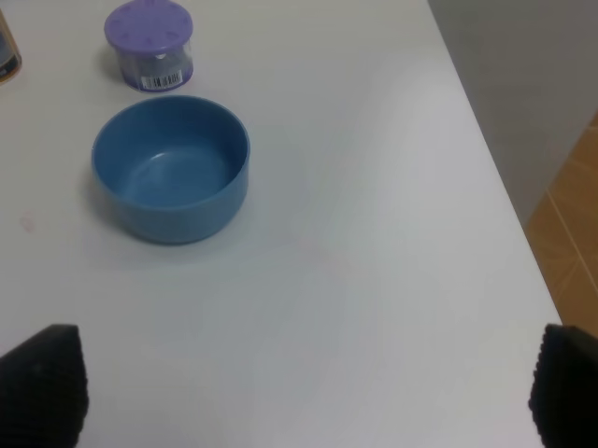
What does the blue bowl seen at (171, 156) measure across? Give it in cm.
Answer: 11.0 cm.
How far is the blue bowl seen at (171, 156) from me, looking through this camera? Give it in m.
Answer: 0.480 m.
